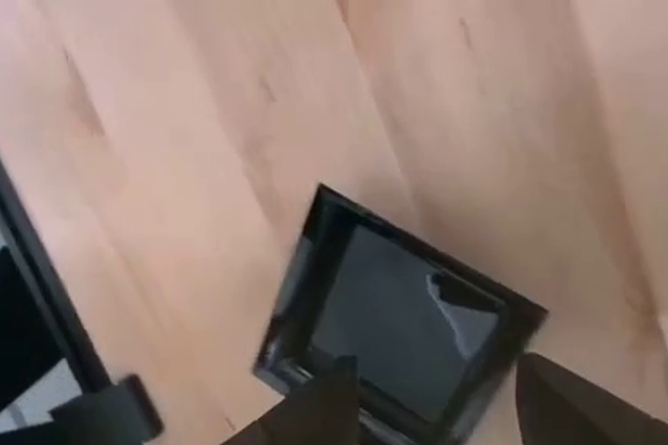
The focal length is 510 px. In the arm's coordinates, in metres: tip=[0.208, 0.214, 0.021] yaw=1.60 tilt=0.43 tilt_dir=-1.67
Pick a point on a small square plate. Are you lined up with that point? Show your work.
Small square plate: at (398, 342)
Where the gripper would land: (477, 335)
Offset right in the image ≈ -0.022 m
Offset up in the image ≈ -0.006 m
Image right, in the arm's axes = (cos(yaw), sin(yaw)) = (cos(1.60), sin(1.60)) = (-0.029, 1.000)
Image up, in the arm's axes = (-sin(yaw), cos(yaw)) = (-1.000, -0.029)
Move = offset right × image right + offset up × image up = -0.022 × (-0.029, 1.000) + (-0.006) × (-1.000, -0.029) = (0.007, -0.022) m
Target = tip + move = (0.208, 0.214) + (0.007, -0.022) = (0.215, 0.192) m
Length of the move = √(0.007² + (-0.022)²) = 0.023 m
Lined up (within 0.02 m)? 0.023 ≥ 0.02, so no
